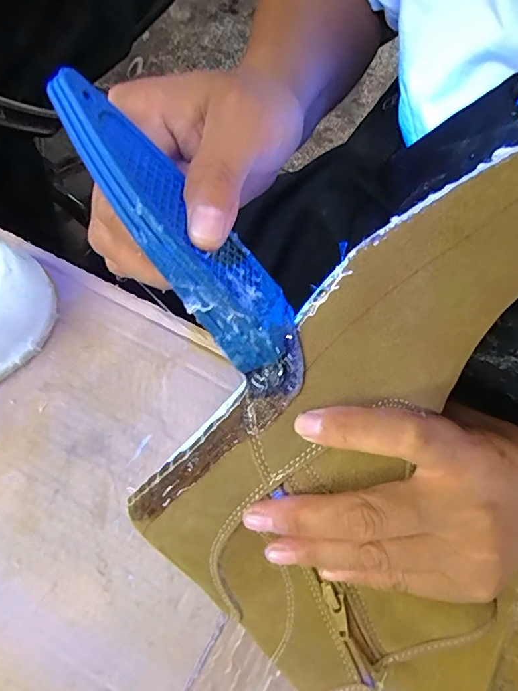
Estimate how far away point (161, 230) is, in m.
0.168
